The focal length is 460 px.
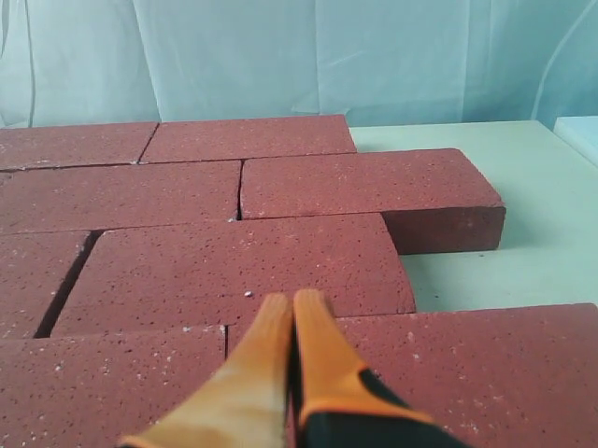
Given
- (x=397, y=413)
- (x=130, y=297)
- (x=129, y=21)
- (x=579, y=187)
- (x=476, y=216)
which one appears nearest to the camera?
(x=397, y=413)

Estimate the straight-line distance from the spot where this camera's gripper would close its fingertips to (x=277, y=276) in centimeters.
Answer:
21.6

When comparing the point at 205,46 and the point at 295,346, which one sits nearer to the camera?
the point at 295,346

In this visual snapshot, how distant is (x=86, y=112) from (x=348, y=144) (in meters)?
0.44

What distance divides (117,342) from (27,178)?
274 millimetres

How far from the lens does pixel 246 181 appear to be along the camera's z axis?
455mm

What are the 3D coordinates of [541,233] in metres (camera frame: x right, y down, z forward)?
(0.237, 0.029, 0.452)

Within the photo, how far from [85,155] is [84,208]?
114mm

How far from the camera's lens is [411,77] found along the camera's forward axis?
68.0 cm

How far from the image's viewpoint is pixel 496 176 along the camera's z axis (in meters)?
0.55

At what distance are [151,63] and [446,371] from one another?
0.59 m

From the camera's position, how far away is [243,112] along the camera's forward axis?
28.04 inches

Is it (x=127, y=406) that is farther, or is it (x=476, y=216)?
(x=476, y=216)

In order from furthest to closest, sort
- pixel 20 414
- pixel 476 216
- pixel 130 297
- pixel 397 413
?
pixel 476 216 → pixel 130 297 → pixel 20 414 → pixel 397 413

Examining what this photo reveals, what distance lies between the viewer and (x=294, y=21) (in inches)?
25.22

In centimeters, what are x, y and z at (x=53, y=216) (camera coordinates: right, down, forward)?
(-21.7, 1.1, 41.4)

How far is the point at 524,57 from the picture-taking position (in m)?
0.66

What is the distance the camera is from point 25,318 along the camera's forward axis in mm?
307

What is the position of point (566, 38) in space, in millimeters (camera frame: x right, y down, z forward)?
(376, -232, 651)

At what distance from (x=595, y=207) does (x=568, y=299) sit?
161 mm

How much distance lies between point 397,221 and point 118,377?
9.98 inches

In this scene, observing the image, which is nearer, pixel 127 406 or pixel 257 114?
pixel 127 406

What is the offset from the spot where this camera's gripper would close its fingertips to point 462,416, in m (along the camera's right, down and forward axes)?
(0.083, 0.075, 0.114)

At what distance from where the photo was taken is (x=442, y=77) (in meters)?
0.68

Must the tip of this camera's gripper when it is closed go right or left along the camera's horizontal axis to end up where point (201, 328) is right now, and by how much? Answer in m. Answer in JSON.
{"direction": "left", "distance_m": 0.060}

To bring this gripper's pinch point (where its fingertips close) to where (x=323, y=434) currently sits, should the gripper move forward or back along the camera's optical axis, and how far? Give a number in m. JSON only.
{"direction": "back", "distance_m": 0.059}

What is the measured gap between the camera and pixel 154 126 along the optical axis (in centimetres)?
57.6
